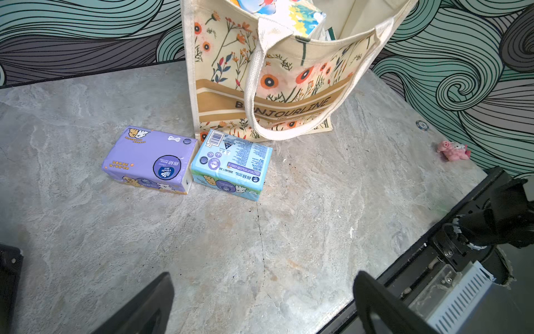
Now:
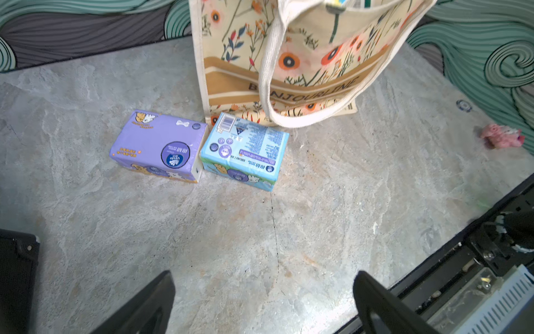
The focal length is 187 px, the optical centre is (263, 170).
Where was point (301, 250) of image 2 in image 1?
[285, 255]
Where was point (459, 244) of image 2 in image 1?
[424, 244]
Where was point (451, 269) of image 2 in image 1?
[418, 267]
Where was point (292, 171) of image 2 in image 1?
[276, 183]
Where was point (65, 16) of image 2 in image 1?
[61, 39]
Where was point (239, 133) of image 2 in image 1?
[227, 147]
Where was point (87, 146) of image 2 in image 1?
[76, 160]
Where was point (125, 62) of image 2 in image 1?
[117, 82]
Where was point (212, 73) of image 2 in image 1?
[203, 93]
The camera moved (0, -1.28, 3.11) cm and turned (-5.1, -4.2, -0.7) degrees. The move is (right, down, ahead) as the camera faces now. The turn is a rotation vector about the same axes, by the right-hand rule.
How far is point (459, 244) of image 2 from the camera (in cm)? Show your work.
In image 1: (424, 244)
Lens distortion: small
With the camera's turn undone = (424, 244) rotated by (5.1, 4.2, 0.7) degrees = (443, 232)
Parallax in x = 443 - 459 = -16 px
Pixels from centre = 443 - 263 = 180 px
Depth = (focal length * move right - pixels from centre * move ahead) / parallax = (187 * 0 - 180 * 3.11) / (-16) = (0 - 559.8) / (-16) = -559.8 / (-16) = 35.0 cm
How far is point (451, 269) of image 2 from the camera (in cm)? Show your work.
In image 1: (418, 267)
Lens distortion: small, but non-square pixels can throw off triangulation
Depth by eye ~ 33.2 cm
